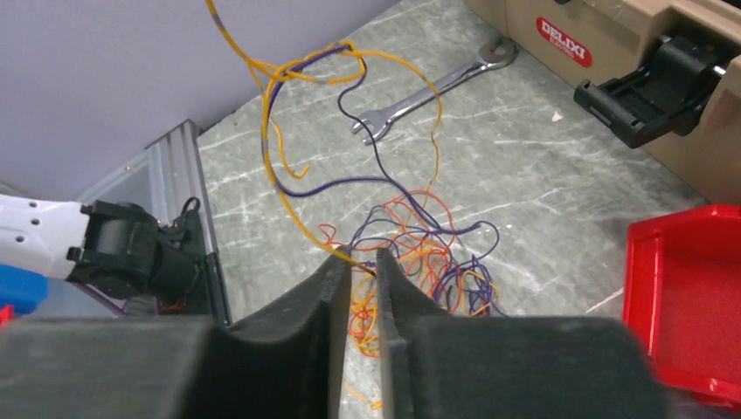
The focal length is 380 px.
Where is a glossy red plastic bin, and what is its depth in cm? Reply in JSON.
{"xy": [682, 272], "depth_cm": 30.5}
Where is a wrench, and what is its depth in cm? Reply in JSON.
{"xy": [497, 52], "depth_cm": 47.2}
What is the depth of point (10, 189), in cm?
59.9
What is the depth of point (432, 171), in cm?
43.5
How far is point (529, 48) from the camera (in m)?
0.44
